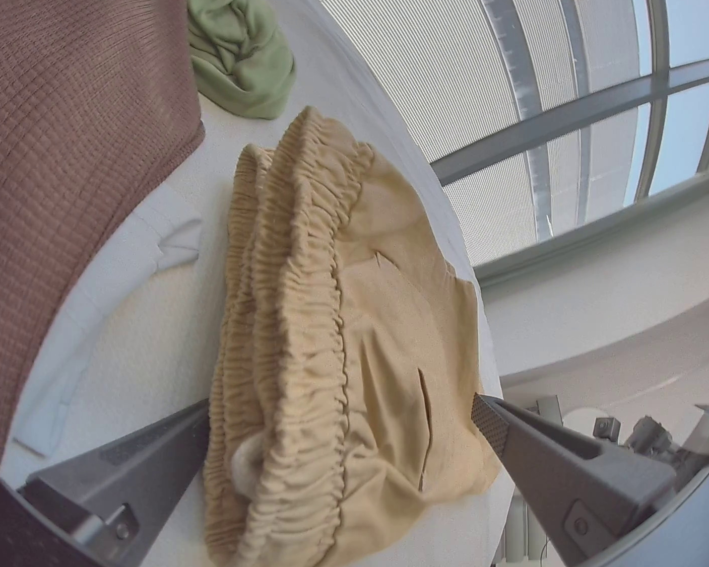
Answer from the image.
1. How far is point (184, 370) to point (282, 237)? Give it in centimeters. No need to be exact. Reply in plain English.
Measured in 3D, the distance from point (184, 370) to point (282, 237) is 5 centimeters.
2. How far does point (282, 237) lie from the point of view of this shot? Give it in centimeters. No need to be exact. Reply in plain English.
The camera sees point (282, 237) at a depth of 7 centimeters.
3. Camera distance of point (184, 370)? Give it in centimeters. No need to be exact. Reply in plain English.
Point (184, 370) appears at a camera distance of 7 centimeters.
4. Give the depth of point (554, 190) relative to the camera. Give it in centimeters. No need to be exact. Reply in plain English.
Point (554, 190) has a depth from the camera of 141 centimeters.
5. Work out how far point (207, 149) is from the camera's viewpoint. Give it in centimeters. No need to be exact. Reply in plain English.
The estimated depth of point (207, 149) from the camera is 10 centimeters.
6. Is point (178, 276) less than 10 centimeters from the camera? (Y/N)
Y
